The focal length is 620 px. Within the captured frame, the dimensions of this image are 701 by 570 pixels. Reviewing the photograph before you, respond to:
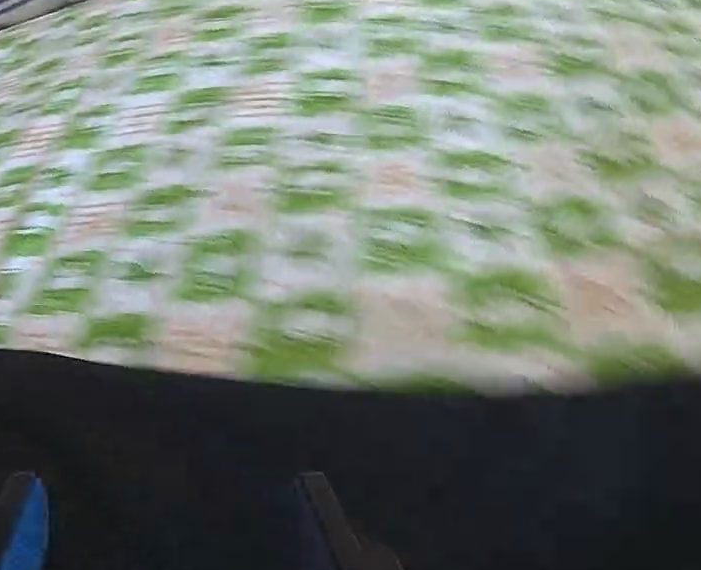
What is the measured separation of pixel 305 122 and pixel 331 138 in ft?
0.078

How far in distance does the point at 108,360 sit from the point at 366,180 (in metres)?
0.149

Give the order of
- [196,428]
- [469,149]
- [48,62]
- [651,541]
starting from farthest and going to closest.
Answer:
[48,62], [469,149], [196,428], [651,541]

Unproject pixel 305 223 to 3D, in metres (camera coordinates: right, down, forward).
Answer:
(-0.020, -0.028, 0.282)

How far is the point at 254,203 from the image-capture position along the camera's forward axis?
0.974ft

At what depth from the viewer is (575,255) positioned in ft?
0.806

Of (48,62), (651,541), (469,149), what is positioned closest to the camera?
(651,541)

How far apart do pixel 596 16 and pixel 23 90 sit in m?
0.425

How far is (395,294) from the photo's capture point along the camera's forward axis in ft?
0.802

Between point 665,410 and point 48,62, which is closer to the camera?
point 665,410

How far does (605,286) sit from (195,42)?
31.6 cm

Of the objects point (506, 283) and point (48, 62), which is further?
point (48, 62)

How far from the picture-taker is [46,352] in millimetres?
244

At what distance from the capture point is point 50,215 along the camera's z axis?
316 millimetres

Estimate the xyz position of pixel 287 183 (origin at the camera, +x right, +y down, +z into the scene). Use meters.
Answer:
(-0.030, -0.050, 0.304)

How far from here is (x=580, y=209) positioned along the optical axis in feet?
0.870

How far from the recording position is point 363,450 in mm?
193

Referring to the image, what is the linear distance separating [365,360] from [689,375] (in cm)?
11.9

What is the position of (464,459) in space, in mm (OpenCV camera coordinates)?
(37, 52, 185)

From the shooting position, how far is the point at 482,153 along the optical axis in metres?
0.306

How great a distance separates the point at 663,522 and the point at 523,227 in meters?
0.142

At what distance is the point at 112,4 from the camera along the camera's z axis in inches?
18.15

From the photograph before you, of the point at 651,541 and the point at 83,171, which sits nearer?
the point at 651,541
